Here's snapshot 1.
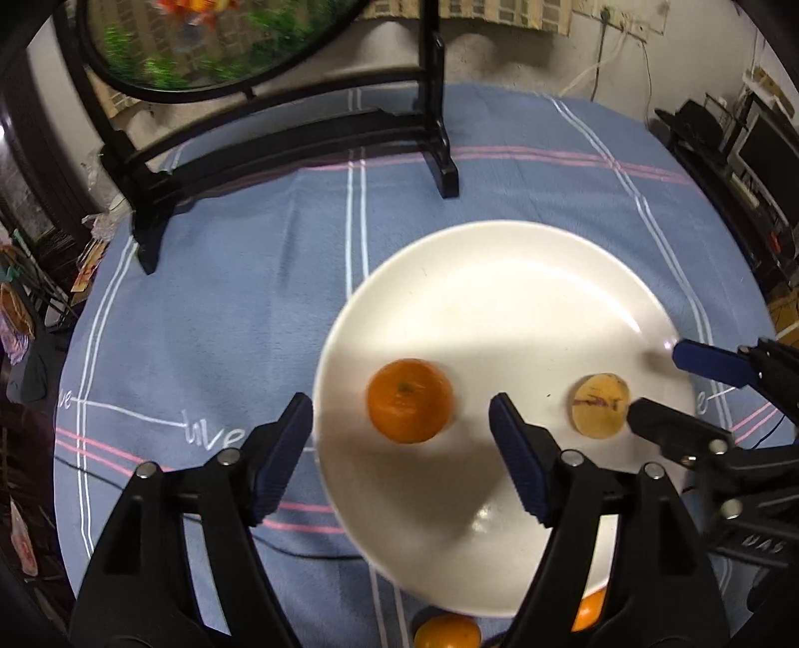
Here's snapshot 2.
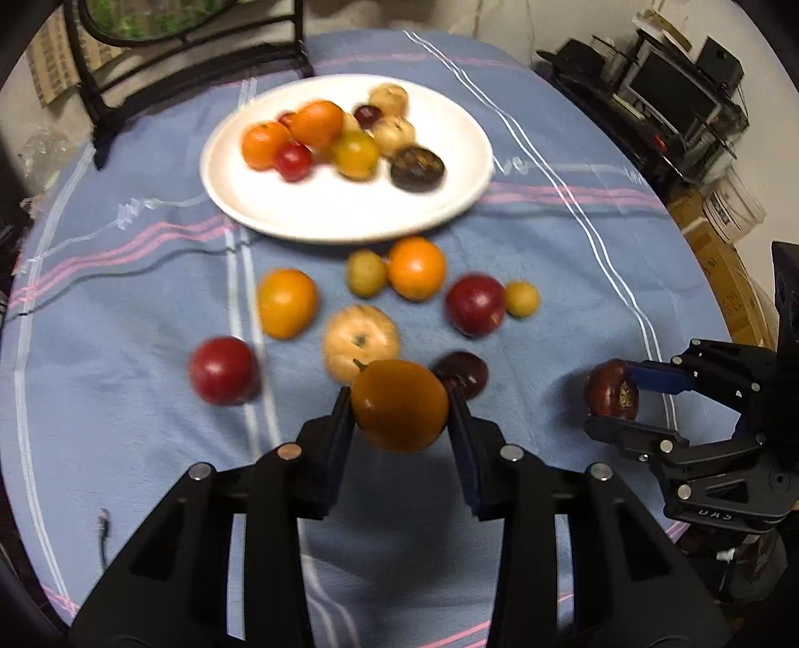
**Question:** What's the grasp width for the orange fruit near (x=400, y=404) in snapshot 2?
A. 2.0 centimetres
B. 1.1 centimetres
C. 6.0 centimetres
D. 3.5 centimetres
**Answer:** D

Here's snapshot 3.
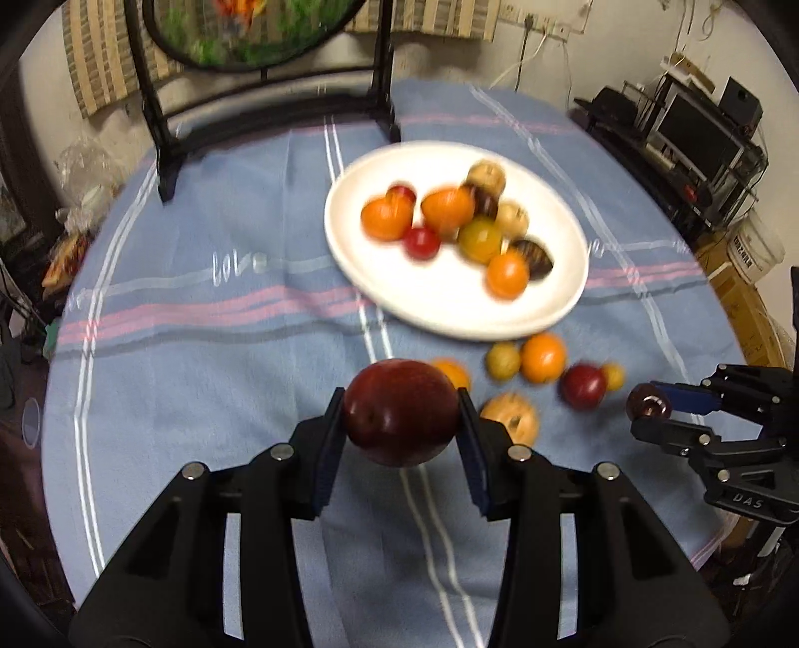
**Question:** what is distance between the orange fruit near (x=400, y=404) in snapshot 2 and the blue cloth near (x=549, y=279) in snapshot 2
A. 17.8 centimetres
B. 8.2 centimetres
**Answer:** A

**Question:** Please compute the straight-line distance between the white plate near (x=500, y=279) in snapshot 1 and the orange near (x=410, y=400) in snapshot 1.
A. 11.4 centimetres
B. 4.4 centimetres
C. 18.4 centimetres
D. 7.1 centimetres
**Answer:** A

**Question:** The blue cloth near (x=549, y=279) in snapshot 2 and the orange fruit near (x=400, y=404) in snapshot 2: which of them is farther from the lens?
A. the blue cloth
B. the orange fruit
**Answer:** A

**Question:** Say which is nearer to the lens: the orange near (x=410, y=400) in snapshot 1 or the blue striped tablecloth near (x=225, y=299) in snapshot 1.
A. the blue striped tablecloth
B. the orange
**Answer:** B

